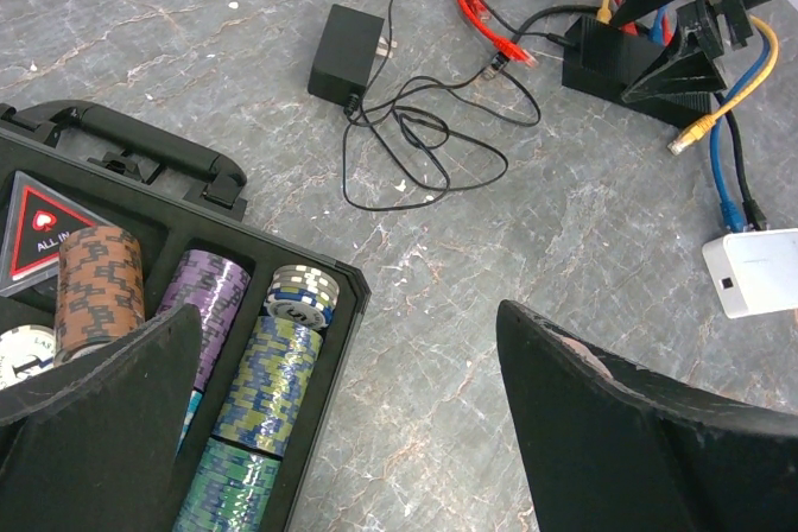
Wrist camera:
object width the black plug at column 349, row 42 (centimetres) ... 4.3
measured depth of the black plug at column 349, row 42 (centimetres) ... 39.6
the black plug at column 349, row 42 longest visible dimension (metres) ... 0.075
